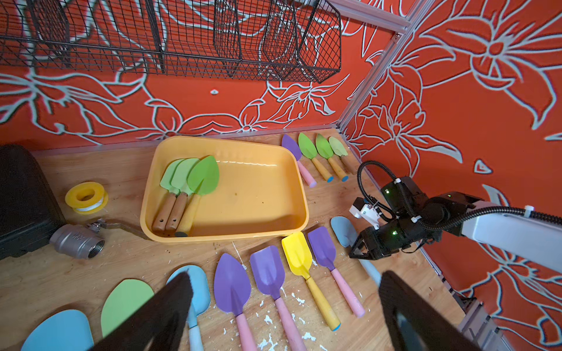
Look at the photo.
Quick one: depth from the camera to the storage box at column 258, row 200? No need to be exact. 54 cm
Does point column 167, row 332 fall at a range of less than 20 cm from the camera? yes
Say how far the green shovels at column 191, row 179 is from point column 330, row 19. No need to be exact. 53 cm
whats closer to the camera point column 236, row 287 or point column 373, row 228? point column 236, row 287
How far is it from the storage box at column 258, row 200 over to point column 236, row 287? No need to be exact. 20 cm
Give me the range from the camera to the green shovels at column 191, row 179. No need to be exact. 49 cm
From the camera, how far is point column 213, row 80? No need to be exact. 51 cm
